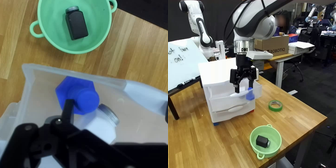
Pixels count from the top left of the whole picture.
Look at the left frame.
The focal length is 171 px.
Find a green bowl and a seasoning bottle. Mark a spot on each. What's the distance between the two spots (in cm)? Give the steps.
Green bowl: at (99, 23), depth ≈ 41.0 cm
Seasoning bottle: at (101, 127), depth ≈ 18.0 cm
Difference in the image plane ≈ 19.3 cm
Depth difference = 41.0 − 18.0 = 23.0 cm
Straight-line distance = √(difference in the image plane² + depth difference²) = √(19.3² + 23.0²) = 30.0 cm
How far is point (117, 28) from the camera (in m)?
0.443
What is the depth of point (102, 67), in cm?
45.0
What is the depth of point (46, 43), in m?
0.404
